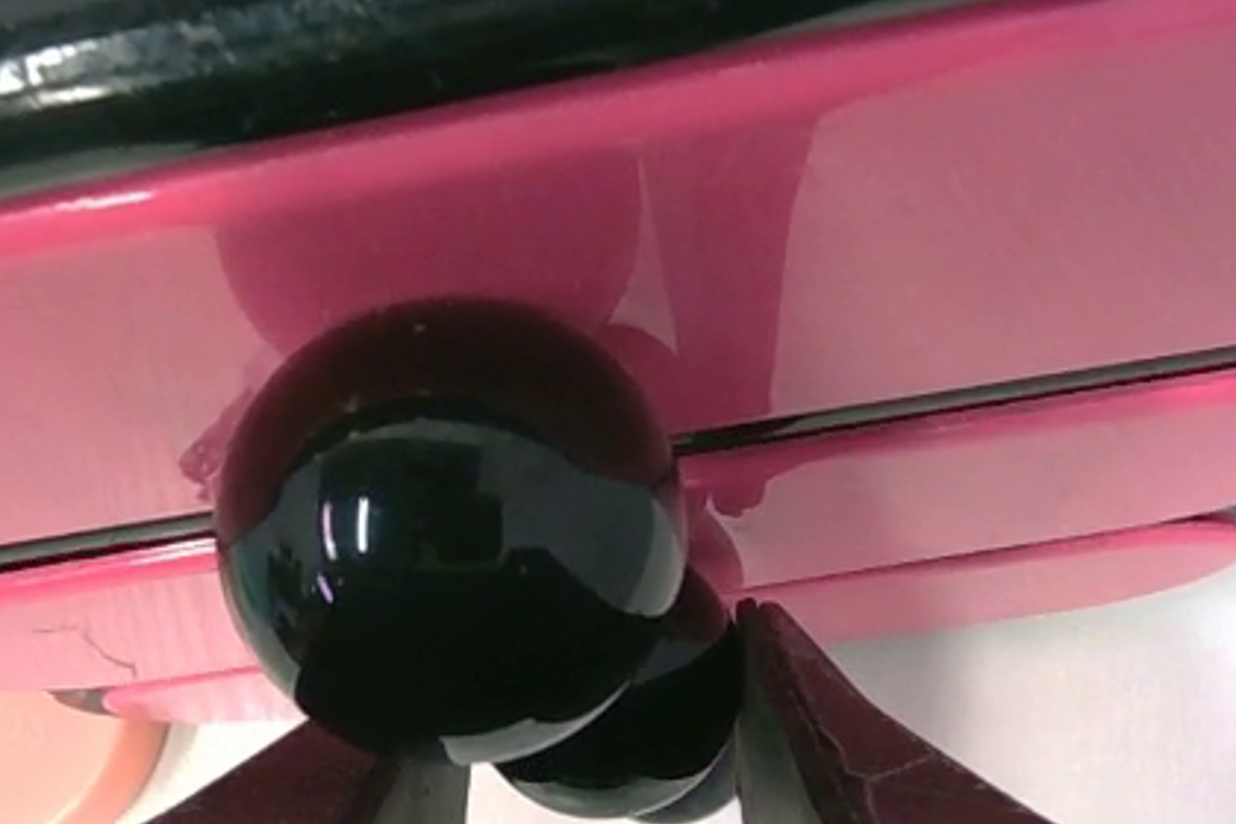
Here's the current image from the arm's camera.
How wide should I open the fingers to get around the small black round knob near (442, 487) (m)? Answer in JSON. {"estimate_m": 0.03}
